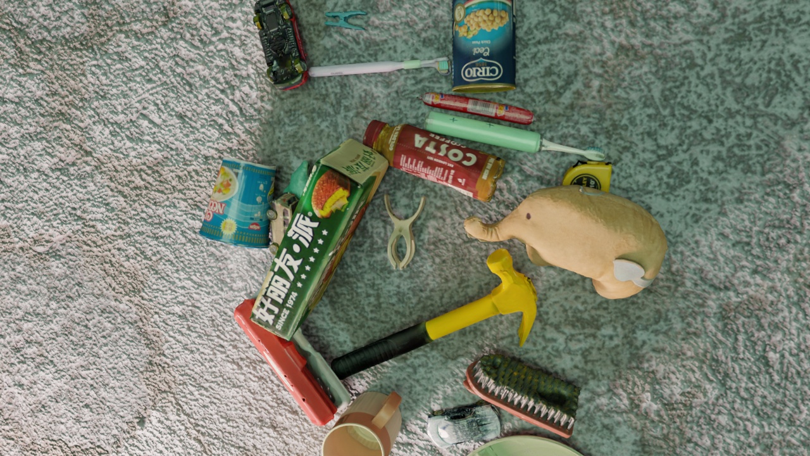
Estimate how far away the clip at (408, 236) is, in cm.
76.1
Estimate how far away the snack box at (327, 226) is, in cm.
71.9
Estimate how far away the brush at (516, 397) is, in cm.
74.1
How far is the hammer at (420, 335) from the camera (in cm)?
75.7
